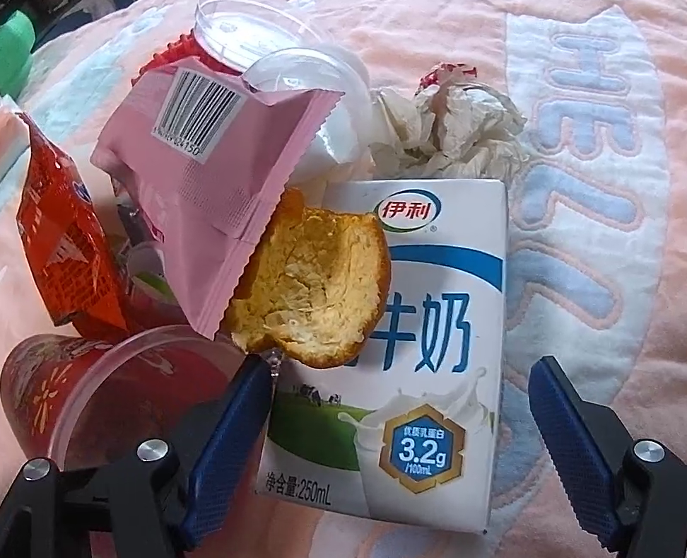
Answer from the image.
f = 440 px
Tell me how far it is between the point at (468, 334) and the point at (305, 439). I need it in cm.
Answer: 5.3
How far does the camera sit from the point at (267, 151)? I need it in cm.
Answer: 11.3
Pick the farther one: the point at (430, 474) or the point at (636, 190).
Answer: point at (636, 190)
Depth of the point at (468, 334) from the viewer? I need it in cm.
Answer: 11.3
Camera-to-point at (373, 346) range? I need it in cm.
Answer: 11.9
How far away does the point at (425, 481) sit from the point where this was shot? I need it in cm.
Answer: 9.9
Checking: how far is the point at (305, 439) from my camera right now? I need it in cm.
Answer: 11.3
